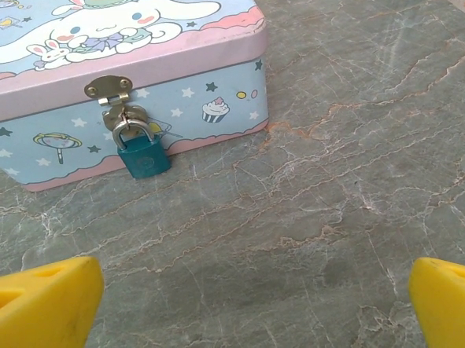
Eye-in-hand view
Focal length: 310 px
Input: Someone who gets it right says the padlock is on which side of the gripper in the camera view, right or left?
Output: Left.
Input: To set a cup down as far from the padlock as possible, which side of the image should it go on, left or right?
Output: Right.
